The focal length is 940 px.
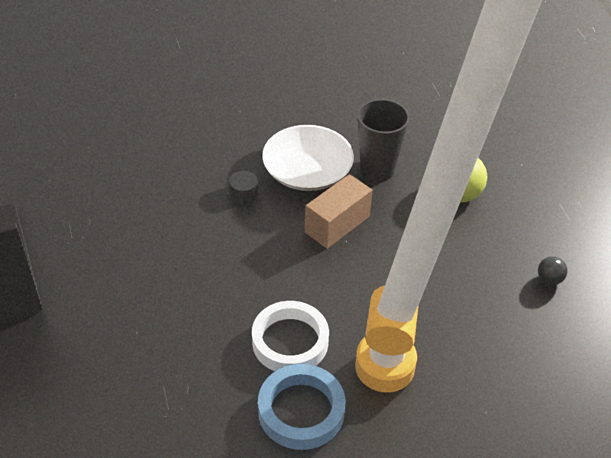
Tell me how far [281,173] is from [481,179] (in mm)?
300

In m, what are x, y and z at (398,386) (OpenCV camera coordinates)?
(0.116, 0.196, 1.165)

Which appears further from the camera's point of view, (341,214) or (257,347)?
(341,214)

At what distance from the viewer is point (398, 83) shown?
5.204 ft

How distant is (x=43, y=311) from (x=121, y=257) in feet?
0.433

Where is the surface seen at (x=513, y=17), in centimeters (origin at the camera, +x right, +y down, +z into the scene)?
(17.0, -17.3, 76.3)

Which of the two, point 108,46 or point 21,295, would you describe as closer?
point 21,295

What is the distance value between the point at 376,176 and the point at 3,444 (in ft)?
2.133

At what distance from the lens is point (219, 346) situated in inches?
47.87

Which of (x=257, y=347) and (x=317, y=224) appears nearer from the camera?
(x=257, y=347)

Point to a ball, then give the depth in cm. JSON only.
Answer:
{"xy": [552, 270], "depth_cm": 127.0}

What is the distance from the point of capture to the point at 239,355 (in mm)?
1207

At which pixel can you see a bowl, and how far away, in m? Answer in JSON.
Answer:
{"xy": [308, 157], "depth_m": 1.453}

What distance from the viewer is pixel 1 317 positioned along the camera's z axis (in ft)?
3.995

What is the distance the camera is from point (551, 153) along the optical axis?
1477 mm

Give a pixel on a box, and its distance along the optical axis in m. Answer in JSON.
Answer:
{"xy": [337, 211], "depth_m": 1.305}

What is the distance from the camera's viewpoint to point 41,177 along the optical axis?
141.6cm

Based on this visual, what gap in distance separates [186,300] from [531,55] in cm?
78.8

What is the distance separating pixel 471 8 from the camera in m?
1.739

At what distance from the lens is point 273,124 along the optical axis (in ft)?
4.953
